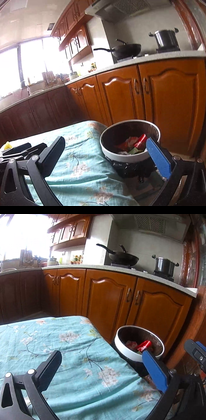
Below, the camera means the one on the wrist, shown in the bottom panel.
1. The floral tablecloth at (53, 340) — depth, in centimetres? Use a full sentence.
Looking through the camera, the floral tablecloth at (53, 340) is about 30.5cm away.
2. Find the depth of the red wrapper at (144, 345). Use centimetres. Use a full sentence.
From the lens, the red wrapper at (144, 345) is about 36.8cm away.
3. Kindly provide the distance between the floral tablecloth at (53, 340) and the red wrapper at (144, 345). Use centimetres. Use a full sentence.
The real-world distance between the floral tablecloth at (53, 340) and the red wrapper at (144, 345) is approximately 34.8cm.
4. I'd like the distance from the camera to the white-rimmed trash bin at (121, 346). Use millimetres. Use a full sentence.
Looking through the camera, the white-rimmed trash bin at (121, 346) is about 305mm away.
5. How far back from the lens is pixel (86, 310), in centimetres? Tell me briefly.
In this image, the depth of pixel (86, 310) is roughly 96.6cm.
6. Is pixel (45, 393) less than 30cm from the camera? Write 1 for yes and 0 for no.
1
